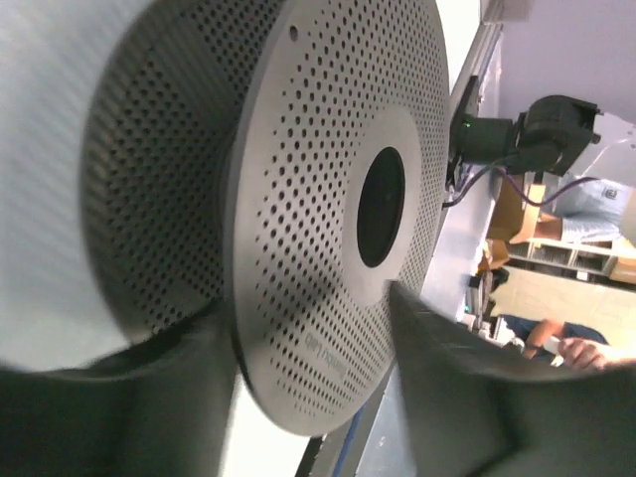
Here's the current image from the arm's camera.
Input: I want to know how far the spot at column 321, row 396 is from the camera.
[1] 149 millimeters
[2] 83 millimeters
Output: [1]
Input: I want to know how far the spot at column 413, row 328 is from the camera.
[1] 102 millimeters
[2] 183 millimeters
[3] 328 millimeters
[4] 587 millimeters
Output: [1]
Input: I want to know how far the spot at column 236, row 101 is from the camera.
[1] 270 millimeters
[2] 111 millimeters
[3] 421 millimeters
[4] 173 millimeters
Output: [4]
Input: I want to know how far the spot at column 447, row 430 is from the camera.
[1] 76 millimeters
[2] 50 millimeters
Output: [1]
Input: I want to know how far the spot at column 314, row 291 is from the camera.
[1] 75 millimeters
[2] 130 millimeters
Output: [2]
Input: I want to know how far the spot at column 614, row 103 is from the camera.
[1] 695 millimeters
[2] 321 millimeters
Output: [1]
